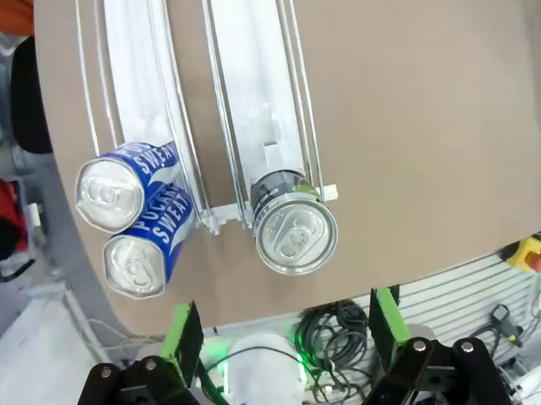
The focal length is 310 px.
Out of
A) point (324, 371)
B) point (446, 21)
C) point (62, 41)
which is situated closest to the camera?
point (62, 41)

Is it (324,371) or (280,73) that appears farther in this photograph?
(324,371)

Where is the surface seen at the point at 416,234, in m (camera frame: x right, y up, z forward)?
(0.188, -0.041, 0.373)

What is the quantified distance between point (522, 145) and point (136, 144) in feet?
1.611

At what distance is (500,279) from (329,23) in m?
0.677

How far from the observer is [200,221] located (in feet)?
1.103

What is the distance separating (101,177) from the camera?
182 millimetres

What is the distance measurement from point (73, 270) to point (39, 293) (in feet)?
1.053

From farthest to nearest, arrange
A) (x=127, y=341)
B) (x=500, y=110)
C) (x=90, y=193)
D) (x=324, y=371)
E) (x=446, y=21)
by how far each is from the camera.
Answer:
(x=127, y=341) > (x=324, y=371) > (x=500, y=110) > (x=446, y=21) > (x=90, y=193)

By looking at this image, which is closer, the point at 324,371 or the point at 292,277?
the point at 292,277

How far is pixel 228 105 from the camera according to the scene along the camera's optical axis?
0.308 meters

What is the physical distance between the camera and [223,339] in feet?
1.800

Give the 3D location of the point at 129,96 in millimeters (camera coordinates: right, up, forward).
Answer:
(-146, 112, 292)

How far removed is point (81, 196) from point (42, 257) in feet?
4.997

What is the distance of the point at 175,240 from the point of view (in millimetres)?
233

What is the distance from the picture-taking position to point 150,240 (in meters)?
0.200

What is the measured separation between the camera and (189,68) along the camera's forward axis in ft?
0.965

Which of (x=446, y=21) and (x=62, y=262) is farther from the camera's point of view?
(x=62, y=262)

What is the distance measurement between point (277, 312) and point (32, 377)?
4.389 ft

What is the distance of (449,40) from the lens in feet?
0.993

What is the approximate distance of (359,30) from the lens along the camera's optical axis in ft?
0.972

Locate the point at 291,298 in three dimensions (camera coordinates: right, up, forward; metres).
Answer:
(0.027, -0.123, 0.384)

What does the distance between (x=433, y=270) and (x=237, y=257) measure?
10.72 inches
